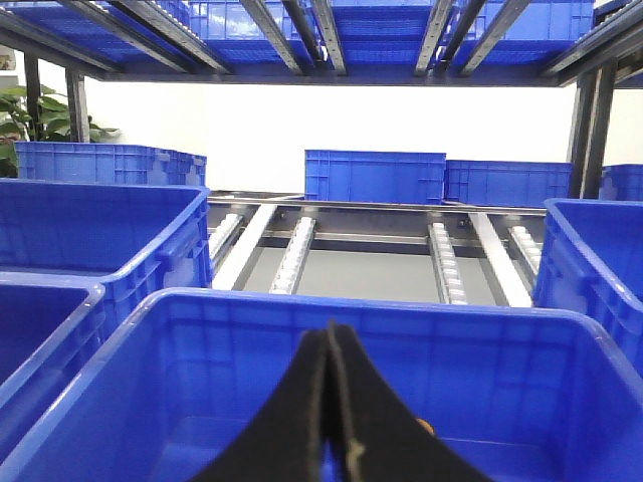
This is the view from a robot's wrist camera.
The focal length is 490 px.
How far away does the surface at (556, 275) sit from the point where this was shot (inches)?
Approx. 27.5 inches.
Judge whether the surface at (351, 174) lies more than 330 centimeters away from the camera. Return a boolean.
False
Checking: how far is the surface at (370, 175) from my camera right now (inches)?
Approx. 59.4 inches.
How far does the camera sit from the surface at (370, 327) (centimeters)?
Approx. 48.4 centimeters.
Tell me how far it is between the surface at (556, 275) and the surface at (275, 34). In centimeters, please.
Approx. 116.5 centimeters.
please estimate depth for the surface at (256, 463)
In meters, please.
Approx. 0.065 meters.
